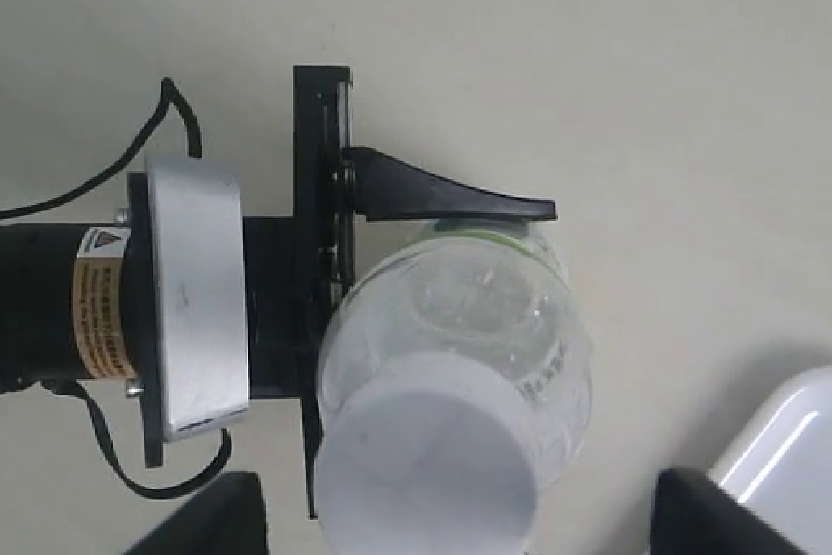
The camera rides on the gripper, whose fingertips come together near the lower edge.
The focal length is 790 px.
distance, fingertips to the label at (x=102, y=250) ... 200 mm
